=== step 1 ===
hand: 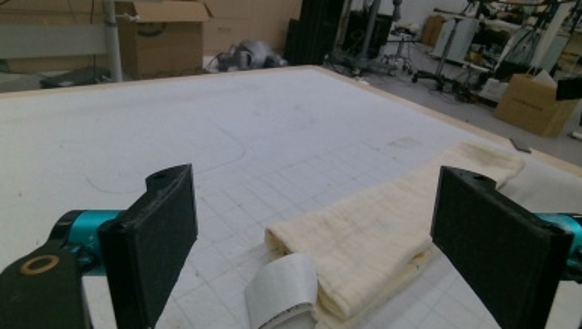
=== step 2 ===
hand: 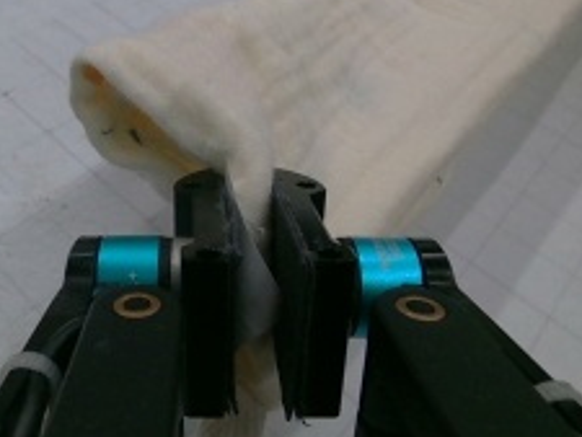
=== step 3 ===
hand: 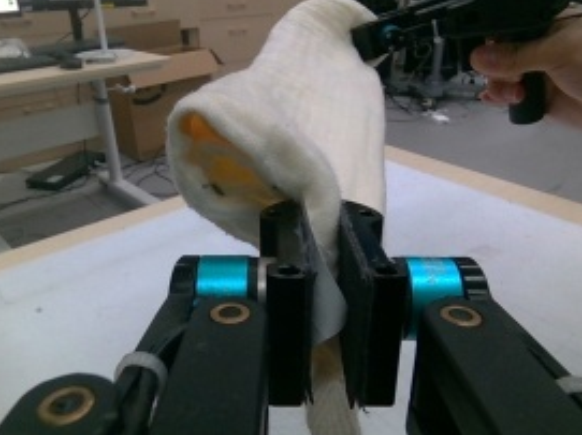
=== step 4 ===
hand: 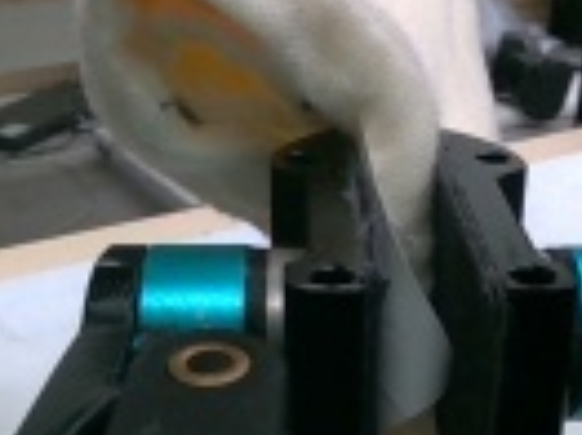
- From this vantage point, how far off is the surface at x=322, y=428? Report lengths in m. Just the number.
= 0.08
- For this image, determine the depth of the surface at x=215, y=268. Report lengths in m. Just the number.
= 0.09
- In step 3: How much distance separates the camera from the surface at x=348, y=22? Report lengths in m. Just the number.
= 0.32
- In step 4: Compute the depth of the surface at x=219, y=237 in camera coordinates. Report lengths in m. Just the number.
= 0.61
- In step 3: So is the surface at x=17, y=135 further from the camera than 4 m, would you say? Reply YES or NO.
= NO.
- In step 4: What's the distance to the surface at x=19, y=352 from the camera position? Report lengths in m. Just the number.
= 0.49
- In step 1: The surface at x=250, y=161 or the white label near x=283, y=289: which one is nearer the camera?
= white label near x=283, y=289
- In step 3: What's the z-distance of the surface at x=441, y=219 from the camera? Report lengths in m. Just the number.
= 0.55
